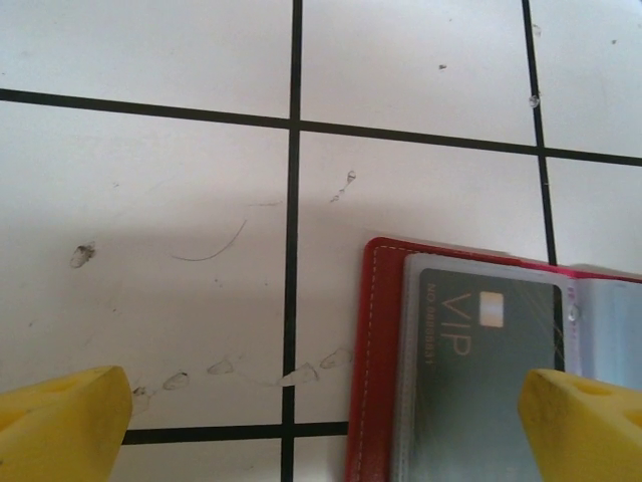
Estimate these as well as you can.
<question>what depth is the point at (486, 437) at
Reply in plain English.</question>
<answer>The point at (486, 437) appears at a camera distance of 5 inches.</answer>
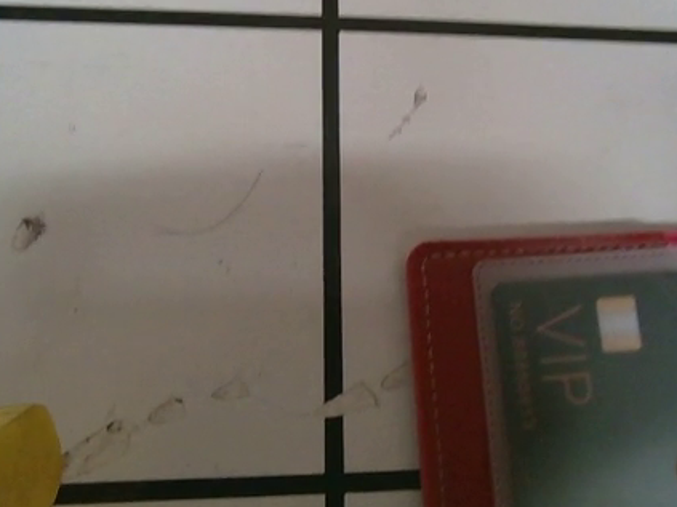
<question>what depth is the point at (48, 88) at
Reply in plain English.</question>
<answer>The point at (48, 88) appears at a camera distance of 5 inches.</answer>
